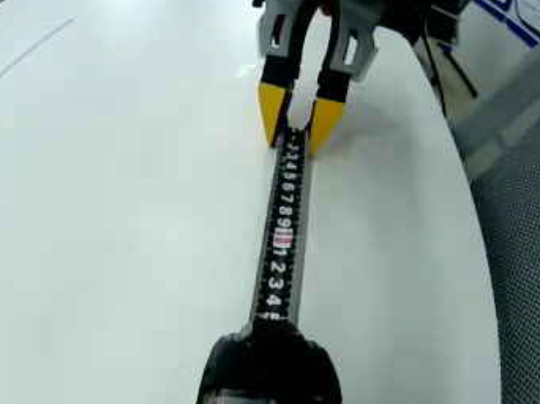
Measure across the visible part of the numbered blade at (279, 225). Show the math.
Real size ≈ 2.5 cm
Edge pixels: (265, 224), (305, 228)
Size in pixels = √((305 − 265)² + (228 − 224)²) = 40 px
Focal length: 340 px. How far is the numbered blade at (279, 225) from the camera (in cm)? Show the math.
Distance from the camera = focal length × real size / size in pixels = 340 × 2.5 / 40 = 21.2 cm
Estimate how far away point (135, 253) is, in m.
0.193
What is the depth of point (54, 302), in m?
0.168
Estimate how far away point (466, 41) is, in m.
1.728
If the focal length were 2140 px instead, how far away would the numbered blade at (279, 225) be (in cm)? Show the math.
Distance from the camera = focal length × real size / size in pixels = 2140 × 2.5 / 40 = 133.8 cm
